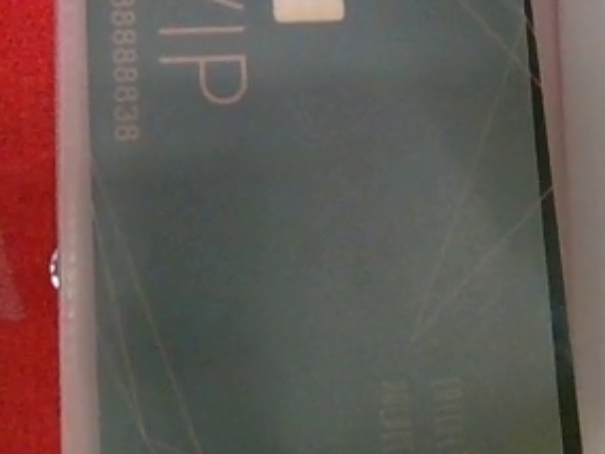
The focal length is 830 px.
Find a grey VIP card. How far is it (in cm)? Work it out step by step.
Pixel: (340, 421)
Edge pixels: (97, 273), (557, 258)
Span in the image = √((557 − 97)² + (273 − 258)²) = 460 px
Physical span ≈ 5.4 cm
Distance = focal length × physical span ÷ span in the image = 830 × 5.4 ÷ 460 = 9.7 cm
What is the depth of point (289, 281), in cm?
9.4
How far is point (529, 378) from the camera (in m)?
0.095
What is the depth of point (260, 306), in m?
0.093
